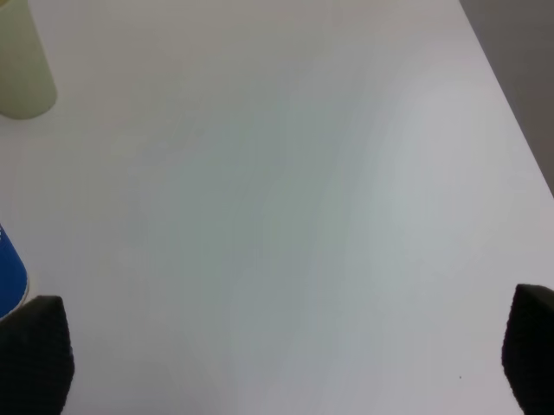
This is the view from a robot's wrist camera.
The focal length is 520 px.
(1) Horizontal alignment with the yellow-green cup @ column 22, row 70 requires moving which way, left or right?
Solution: Left.
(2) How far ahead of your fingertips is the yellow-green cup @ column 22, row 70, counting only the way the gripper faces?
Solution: 32 centimetres.
